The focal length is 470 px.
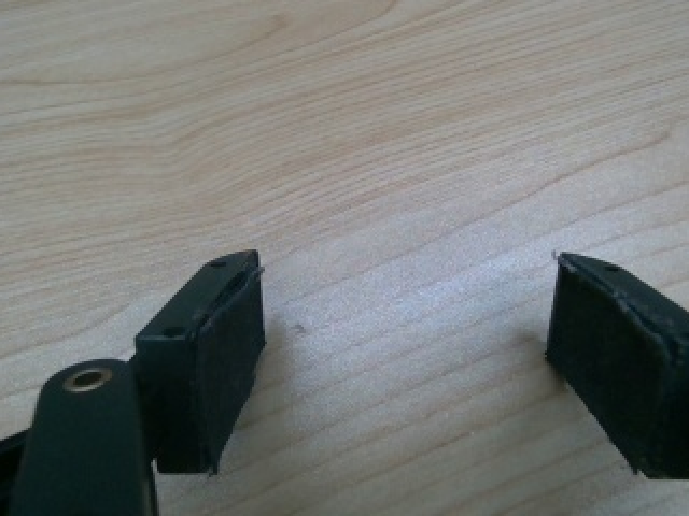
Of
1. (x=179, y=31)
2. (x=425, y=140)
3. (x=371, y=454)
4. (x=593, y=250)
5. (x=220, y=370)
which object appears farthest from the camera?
(x=179, y=31)

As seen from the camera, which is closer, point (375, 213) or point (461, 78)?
point (375, 213)

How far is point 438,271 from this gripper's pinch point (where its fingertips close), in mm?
10

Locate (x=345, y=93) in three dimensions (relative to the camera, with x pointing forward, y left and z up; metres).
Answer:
(0.147, 0.000, 0.052)

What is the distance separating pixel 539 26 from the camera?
161mm

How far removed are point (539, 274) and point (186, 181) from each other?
97 millimetres

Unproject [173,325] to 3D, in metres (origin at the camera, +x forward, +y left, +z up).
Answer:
(0.065, 0.024, -0.009)

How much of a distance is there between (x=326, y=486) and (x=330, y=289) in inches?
1.70

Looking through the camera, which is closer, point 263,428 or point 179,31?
point 263,428

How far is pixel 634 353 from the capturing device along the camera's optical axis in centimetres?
6.6

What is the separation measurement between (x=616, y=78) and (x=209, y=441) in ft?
0.519

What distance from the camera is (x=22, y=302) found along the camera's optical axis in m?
0.114

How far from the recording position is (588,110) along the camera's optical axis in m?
0.140

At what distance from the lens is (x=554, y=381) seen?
0.100 meters

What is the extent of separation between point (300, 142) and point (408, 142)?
31 mm

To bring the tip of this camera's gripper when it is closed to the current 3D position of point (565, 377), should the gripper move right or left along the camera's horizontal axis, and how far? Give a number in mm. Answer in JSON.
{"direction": "right", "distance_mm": 32}

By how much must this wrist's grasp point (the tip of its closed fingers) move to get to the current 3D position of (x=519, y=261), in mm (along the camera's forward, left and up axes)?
(2, -30, 7)

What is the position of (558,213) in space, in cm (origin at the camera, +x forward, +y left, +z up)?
(12.2, -5.7, 1.2)

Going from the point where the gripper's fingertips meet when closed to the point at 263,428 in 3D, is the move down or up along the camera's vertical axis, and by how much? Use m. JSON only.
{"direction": "down", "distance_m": 0.028}

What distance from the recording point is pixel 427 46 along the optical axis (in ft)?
0.517

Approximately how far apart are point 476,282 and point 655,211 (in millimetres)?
55

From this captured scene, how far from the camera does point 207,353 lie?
6.7cm

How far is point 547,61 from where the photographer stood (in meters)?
0.152

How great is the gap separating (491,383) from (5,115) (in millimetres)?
160

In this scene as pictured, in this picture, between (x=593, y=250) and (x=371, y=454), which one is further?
(x=593, y=250)

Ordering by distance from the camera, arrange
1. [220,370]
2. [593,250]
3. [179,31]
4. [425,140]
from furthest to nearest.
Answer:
[179,31] → [425,140] → [593,250] → [220,370]

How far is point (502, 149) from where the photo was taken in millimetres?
133
